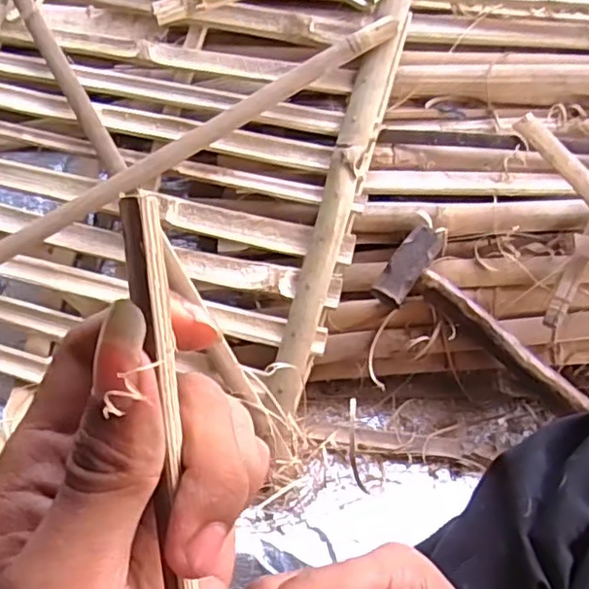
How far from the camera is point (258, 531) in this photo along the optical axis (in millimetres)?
551

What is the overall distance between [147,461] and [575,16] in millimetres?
726

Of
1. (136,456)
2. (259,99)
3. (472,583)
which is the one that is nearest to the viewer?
(136,456)

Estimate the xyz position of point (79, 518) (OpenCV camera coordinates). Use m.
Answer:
(-0.046, 0.048, 0.131)

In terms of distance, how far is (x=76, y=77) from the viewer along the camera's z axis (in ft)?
2.27

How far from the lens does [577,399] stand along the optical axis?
562 millimetres

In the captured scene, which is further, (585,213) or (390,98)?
(390,98)

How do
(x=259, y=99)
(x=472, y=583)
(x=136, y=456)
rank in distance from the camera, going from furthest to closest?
(x=259, y=99) → (x=472, y=583) → (x=136, y=456)

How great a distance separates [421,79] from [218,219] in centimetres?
25.4

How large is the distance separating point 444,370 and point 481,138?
235 millimetres

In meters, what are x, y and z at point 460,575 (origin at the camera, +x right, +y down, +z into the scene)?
(0.119, 0.202, 0.442)

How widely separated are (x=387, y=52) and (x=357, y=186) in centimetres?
14.1

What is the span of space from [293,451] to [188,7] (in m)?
0.45

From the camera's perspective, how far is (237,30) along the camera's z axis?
27.22 inches

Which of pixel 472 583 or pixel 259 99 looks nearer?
pixel 472 583

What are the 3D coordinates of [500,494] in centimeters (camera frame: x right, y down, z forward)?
(15.2, 14.8, 45.8)

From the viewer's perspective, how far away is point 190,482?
0.466ft

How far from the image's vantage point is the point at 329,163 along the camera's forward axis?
63.0cm

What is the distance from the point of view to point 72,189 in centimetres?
68.1

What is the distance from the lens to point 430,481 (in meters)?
0.59

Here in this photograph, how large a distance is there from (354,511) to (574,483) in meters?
0.21

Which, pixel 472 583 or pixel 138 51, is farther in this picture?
pixel 138 51

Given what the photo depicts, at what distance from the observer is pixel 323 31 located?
0.67 m
